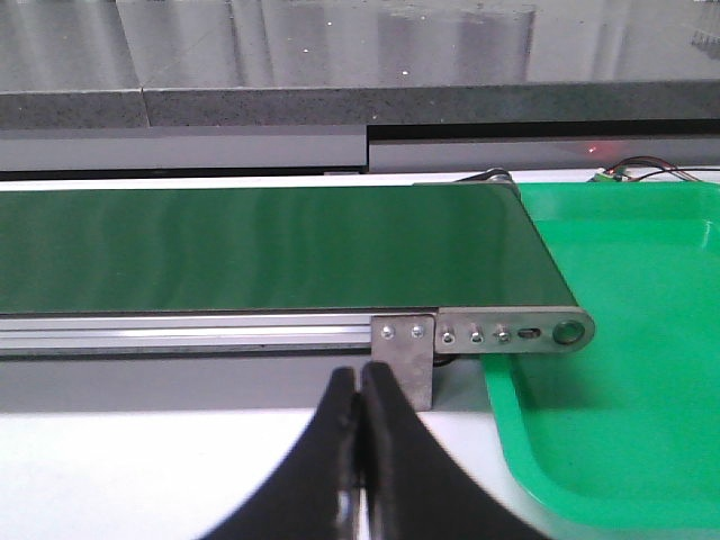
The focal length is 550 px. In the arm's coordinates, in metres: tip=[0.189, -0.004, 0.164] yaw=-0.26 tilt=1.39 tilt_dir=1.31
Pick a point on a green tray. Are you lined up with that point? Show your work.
Green tray: at (630, 338)
Spot straight below the gripper: below the picture
Gap right in the picture ≈ 0.176 m
Gap up in the picture ≈ 0.207 m
Picture right, in the arm's axes = (cos(yaw), sin(yaw)) = (cos(-0.26), sin(-0.26)) = (0.966, -0.257)
Picture up, in the arm's axes = (-sin(yaw), cos(yaw)) = (0.257, 0.966)
Move = gap right × picture right + gap up × picture up = 0.176 × (0.966, -0.257) + 0.207 × (0.257, 0.966) = (0.223, 0.155) m
Target = tip + move = (0.189, -0.004) + (0.223, 0.155) = (0.412, 0.151) m
Length of the move = √(0.223² + 0.155²) = 0.272 m
Lined up (within 0.02 m)? 0.272 ≥ 0.02, so no
